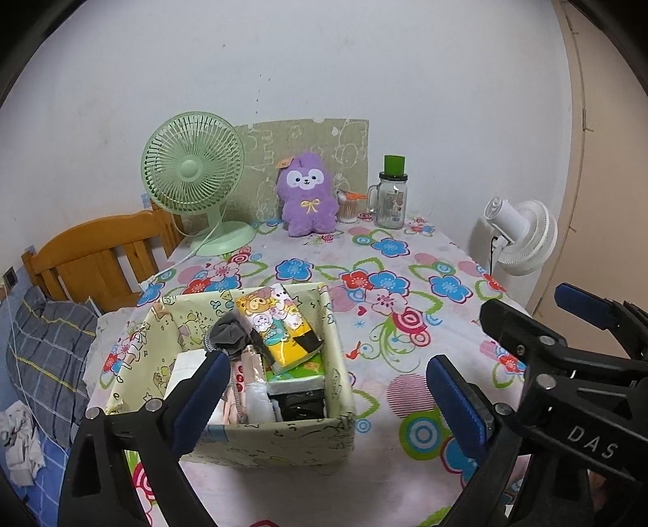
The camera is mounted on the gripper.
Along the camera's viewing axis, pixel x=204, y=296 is 9.6 in out.
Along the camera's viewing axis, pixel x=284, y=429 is 5.1 in out.
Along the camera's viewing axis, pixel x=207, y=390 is 3.3 in out.
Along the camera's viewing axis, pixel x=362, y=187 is 27.5 in out.
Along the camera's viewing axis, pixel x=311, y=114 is 22.0 in out.
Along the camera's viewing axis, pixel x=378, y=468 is 7.2 in out.
